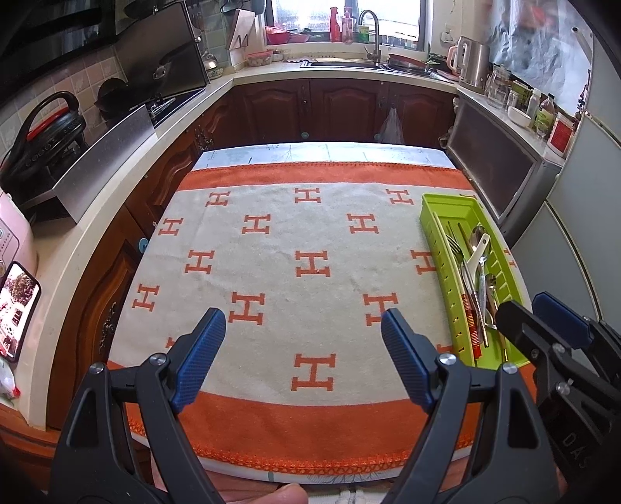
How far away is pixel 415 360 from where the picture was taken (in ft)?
0.244

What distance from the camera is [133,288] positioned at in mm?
316

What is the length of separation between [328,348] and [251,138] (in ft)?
3.638

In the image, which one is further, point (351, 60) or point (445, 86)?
point (351, 60)

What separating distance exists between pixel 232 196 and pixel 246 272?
0.594ft

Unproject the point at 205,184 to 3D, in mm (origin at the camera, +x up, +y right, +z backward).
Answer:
(128, -212, -473)

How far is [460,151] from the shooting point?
0.886 meters

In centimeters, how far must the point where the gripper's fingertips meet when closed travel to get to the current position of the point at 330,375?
15.8

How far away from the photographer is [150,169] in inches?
18.16

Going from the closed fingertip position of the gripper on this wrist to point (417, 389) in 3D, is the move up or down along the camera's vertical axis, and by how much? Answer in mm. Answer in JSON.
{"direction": "down", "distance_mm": 18}

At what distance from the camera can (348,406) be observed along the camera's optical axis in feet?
0.696

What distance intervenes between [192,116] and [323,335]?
691 millimetres

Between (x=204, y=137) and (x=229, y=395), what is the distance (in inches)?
30.85

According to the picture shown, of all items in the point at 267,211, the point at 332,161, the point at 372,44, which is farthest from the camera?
the point at 372,44

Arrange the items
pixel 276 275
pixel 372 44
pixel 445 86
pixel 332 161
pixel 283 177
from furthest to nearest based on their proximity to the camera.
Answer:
pixel 372 44
pixel 445 86
pixel 332 161
pixel 283 177
pixel 276 275

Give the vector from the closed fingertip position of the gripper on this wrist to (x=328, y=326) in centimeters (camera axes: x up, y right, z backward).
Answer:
(-6.5, 2.9, -14.6)

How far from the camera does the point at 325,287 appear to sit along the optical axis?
0.310 meters

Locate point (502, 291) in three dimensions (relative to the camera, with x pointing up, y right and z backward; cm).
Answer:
(-7.1, 29.6, -25.9)

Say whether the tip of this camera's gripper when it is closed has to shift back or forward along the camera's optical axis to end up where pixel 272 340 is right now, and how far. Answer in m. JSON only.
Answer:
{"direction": "forward", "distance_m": 0.137}

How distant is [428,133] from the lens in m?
1.015

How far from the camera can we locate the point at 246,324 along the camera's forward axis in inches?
11.06

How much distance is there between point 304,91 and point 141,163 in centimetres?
79.5

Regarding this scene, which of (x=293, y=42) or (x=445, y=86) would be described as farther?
(x=293, y=42)

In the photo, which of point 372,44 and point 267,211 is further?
point 372,44

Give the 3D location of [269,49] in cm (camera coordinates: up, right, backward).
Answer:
(118.1, -21.0, -108.1)

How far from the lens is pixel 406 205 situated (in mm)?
402

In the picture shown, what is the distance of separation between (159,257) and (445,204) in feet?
1.650
